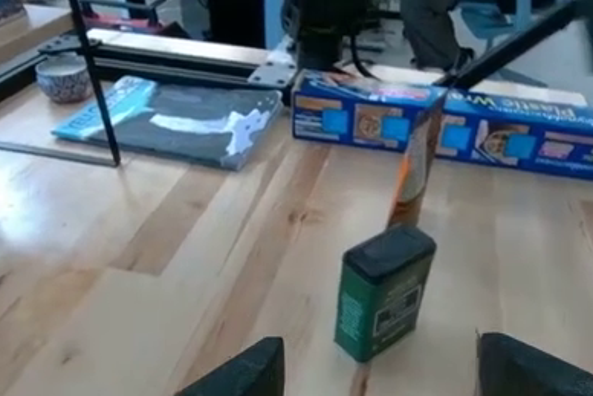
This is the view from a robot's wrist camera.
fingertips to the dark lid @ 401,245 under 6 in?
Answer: No
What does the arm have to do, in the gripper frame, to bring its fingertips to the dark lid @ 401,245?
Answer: Right: 1.3 in; down: 1.4 in; forward: 7.7 in
